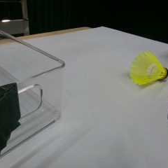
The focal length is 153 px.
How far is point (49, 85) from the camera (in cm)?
15.7
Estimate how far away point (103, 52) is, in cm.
43.1
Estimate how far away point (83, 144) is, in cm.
17.4
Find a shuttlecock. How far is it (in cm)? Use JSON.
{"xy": [146, 69], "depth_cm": 29.3}
